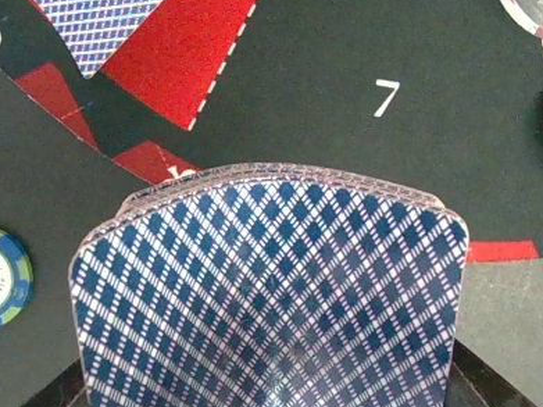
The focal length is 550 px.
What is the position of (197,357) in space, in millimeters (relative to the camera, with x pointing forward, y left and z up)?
(82, 11, -23)

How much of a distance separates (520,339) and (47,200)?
18.5 cm

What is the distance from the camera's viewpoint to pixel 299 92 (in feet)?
0.64

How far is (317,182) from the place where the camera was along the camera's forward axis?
7.7cm

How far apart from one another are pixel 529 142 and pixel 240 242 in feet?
0.50

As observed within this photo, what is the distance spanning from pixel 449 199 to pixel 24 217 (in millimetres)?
158

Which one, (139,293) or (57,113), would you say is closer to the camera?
(139,293)

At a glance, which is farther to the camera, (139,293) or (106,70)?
(106,70)

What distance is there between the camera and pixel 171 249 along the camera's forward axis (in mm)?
75

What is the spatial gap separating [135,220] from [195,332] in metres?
0.02

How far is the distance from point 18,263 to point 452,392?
0.18m

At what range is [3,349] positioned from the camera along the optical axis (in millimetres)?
214

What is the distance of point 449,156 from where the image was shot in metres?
0.20

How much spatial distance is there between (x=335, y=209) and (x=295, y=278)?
1.2 centimetres

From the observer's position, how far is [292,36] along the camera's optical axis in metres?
0.19

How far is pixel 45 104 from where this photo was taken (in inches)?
7.80

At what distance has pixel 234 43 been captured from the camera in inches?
7.59

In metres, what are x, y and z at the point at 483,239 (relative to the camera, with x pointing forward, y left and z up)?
(0.200, -0.078, -0.013)

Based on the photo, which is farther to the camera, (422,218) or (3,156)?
(3,156)

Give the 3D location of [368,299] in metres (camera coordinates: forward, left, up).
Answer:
(0.080, -0.014, -0.014)

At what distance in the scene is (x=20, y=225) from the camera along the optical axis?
0.21m
